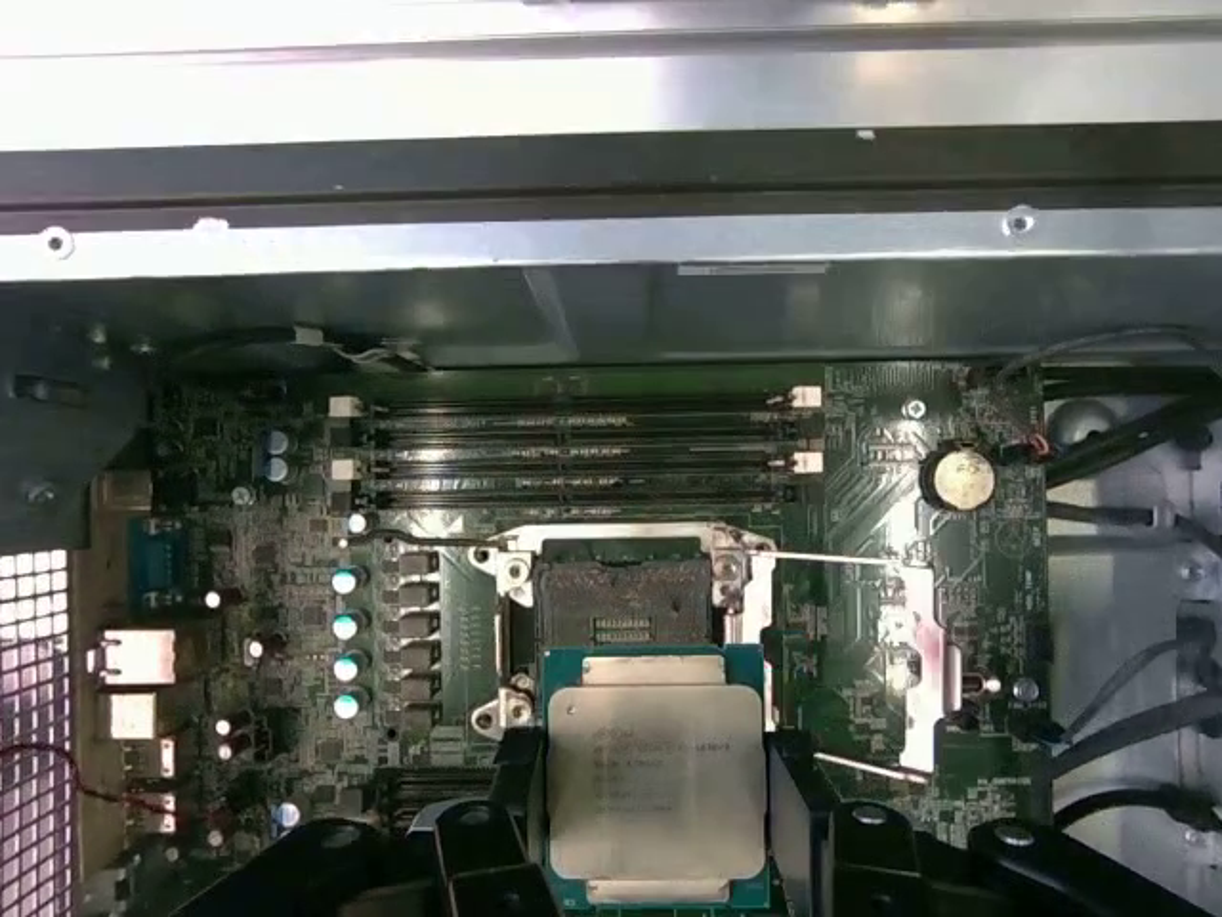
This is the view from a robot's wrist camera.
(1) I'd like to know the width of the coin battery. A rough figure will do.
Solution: 1 inch.
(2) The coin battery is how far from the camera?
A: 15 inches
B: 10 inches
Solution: B: 10 inches
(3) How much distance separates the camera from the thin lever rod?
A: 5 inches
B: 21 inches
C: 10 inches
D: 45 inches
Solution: C: 10 inches
